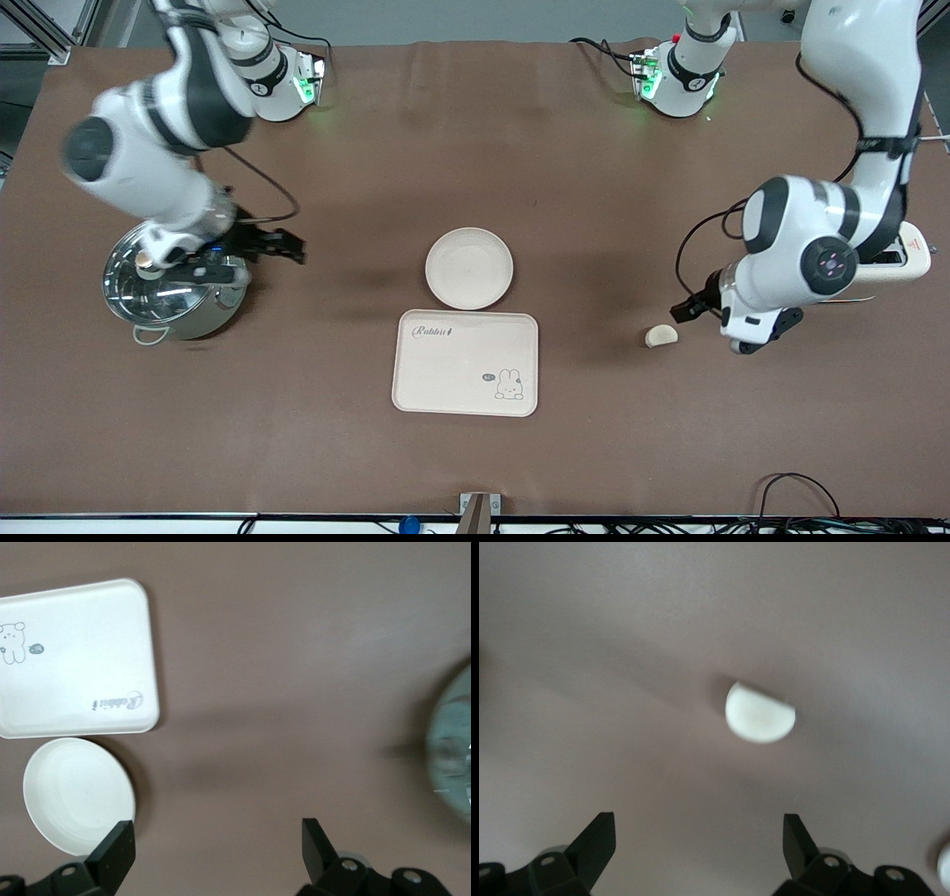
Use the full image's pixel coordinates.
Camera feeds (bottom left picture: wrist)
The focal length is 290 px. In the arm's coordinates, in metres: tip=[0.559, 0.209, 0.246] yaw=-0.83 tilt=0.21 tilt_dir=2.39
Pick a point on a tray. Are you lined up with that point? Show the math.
Tray: pixel (73, 660)
Spot straight below the gripper: (263, 739)
Error right in the picture ≈ -0.289 m
Error up in the picture ≈ 0.118 m
Picture right, in the arm's axes = (cos(yaw), sin(yaw)) = (cos(-0.83), sin(-0.83)) = (0.675, -0.738)
Picture up, in the arm's axes = (-sin(yaw), cos(yaw)) = (0.738, 0.675)
Move = error right × picture right + error up × picture up = -0.289 × (0.675, -0.738) + 0.118 × (0.738, 0.675) = (-0.108, 0.293) m
Target = tip + move = (0.559, 0.209) + (-0.108, 0.293) = (0.451, 0.502) m
Distance to move = √((-0.108)² + 0.293²) = 0.312 m
Lined up (within 0.02 m)? 0.312 ≥ 0.02, so no
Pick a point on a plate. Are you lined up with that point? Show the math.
Plate: pixel (77, 797)
Spot straight below the gripper: (263, 739)
Error right in the picture ≈ -0.312 m
Error up in the picture ≈ -0.106 m
Picture right, in the arm's axes = (cos(yaw), sin(yaw)) = (cos(-0.83), sin(-0.83)) = (0.675, -0.738)
Picture up, in the arm's axes = (-sin(yaw), cos(yaw)) = (0.738, 0.675)
Move = error right × picture right + error up × picture up = -0.312 × (0.675, -0.738) + (-0.106) × (0.738, 0.675) = (-0.289, 0.159) m
Target = tip + move = (0.559, 0.209) + (-0.289, 0.159) = (0.270, 0.368) m
Distance to move = √((-0.289)² + 0.159²) = 0.330 m
Lined up (within 0.02 m)? 0.330 ≥ 0.02, so no
